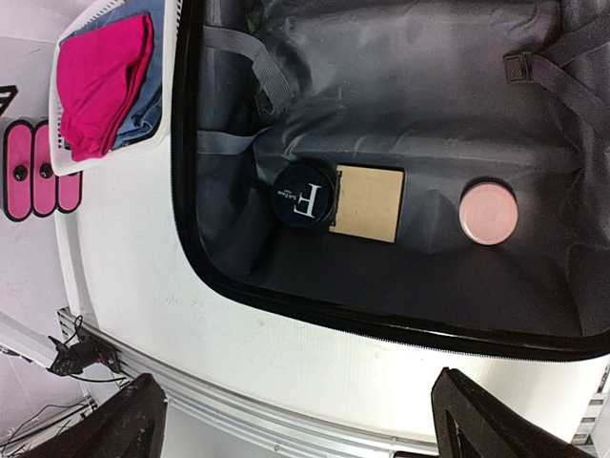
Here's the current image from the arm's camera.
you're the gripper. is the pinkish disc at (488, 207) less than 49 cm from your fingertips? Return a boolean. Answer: True
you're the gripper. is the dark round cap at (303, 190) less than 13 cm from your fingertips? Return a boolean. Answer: False
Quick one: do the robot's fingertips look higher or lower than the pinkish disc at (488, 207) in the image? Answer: Lower
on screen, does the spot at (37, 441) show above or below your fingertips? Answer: Below
